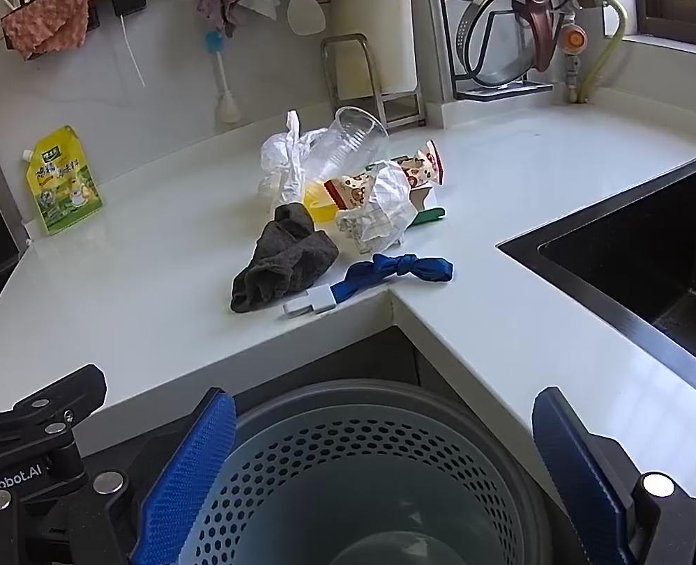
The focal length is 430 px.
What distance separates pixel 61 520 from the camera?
64 mm

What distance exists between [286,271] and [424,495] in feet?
0.817

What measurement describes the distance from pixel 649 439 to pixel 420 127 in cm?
59.7

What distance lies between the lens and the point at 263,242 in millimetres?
330

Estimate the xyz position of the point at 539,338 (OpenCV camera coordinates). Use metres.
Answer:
(0.116, 0.034, 0.241)

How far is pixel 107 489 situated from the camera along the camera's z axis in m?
0.070

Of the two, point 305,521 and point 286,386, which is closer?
point 286,386

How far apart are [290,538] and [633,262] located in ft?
1.524

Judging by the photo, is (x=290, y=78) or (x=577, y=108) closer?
(x=577, y=108)

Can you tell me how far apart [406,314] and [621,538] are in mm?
247

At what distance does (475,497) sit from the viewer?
305 mm

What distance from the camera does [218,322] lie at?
32.7 cm

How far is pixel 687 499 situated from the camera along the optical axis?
0.056 metres

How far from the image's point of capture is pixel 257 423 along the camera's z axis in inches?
12.73

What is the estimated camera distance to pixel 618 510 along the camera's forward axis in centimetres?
6.1

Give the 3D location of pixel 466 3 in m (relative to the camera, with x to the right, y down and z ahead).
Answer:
(0.171, -0.429, 0.538)

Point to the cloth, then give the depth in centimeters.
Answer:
(288, 258), 30.5 centimeters

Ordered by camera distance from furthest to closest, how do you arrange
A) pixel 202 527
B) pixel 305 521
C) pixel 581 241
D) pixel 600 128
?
1. pixel 600 128
2. pixel 305 521
3. pixel 581 241
4. pixel 202 527

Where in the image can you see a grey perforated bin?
(361, 554)

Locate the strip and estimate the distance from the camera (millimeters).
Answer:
(428, 269), 307 millimeters
